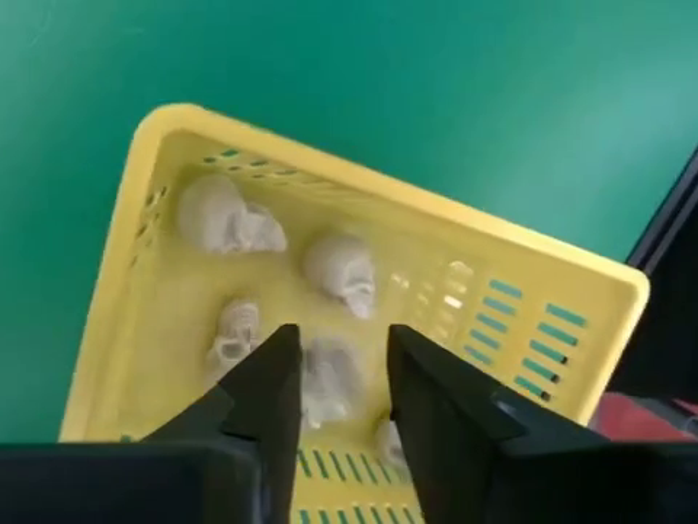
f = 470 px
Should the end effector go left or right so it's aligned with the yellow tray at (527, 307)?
right
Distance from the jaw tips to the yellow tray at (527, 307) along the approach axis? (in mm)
56
